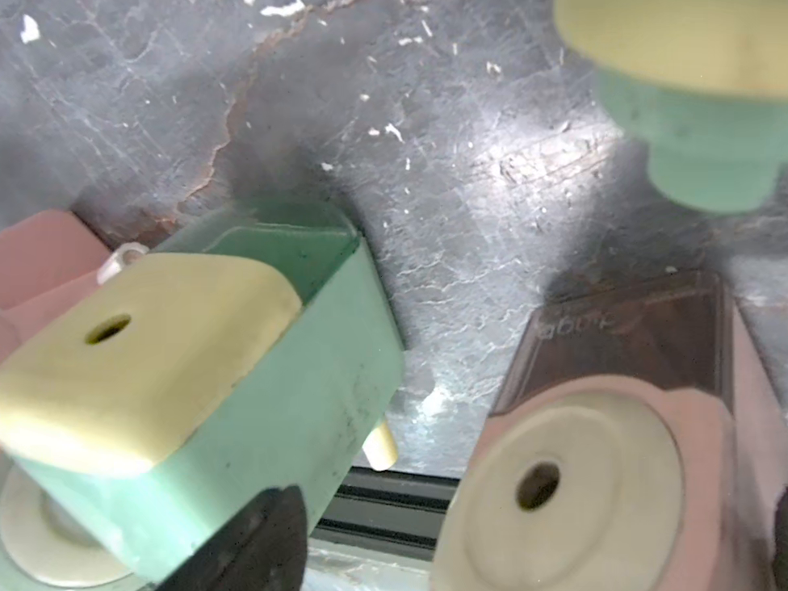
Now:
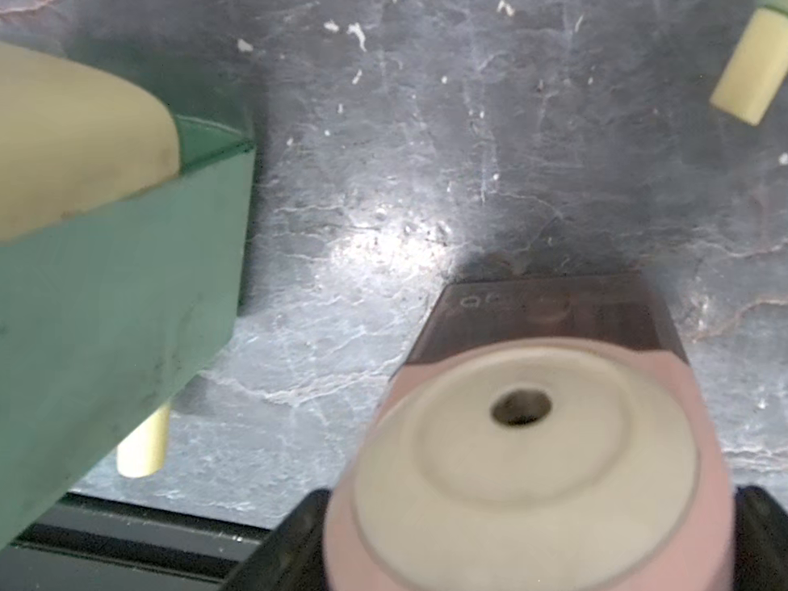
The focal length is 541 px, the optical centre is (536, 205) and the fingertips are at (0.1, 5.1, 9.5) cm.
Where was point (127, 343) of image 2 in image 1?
[320, 422]
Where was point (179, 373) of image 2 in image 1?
[370, 415]
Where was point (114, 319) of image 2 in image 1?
[303, 414]
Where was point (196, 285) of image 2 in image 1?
[355, 359]
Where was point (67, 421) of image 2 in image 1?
[298, 487]
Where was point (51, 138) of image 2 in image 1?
[205, 344]
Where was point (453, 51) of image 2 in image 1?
[467, 119]
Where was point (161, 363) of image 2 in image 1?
[350, 420]
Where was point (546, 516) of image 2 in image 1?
out of view
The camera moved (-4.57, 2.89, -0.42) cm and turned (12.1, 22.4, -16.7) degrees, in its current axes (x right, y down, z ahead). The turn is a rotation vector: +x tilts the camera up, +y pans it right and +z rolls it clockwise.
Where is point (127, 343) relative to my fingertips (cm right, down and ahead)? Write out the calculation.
Same point in image 1: (320, 422)
Lens distortion: small
Corrected for the turn = (320, 422) rotated by (-12.1, -22.4, 16.7) degrees = (-158, 527)
Disparity in x = -158 - 127 = -285 px
Pixels from centre = -158 - 536 = -694 px
Depth = (focal length × move right - pixels from centre × move ahead) / disparity = (541 × (-4.57) - (-694) × (-0.42)) / (-285) = (-2472.37 - 291.48) / (-285) = -2763.85 / (-285) = 9.7 cm
Right of the camera ≈ -7.3 cm
Down from the camera ≈ 2.3 cm
Offset = (right, down, depth) - fingertips = (-7.3, 2.3, 9.7) - (0.1, 5.1, 9.5) = (-7.4, -2.8, 0.2) cm
Between the fingers? no
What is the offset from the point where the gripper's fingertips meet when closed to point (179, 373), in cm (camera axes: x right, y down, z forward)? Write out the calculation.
Same point in image 1: (370, 415)
Lens distortion: small
Corrected for the turn = (370, 415) rotated by (-12.1, -22.4, 16.7) degrees = (-57, 524)
Disparity in x = -57 - 179 = -236 px
Pixels from centre = -57 - 536 = -593 px
Depth = (focal length × move right - pixels from centre × move ahead) / disparity = (541 × (-4.57) - (-593) × (-0.42)) / (-236) = (-2472.37 - 249.06) / (-236) = -2721.43 / (-236) = 11.5 cm
Right of the camera ≈ -7.6 cm
Down from the camera ≈ 3.3 cm
Offset = (right, down, depth) - fingertips = (-7.6, 3.3, 11.5) - (0.1, 5.1, 9.5) = (-7.7, -1.8, 2.0) cm
Between the fingers? no
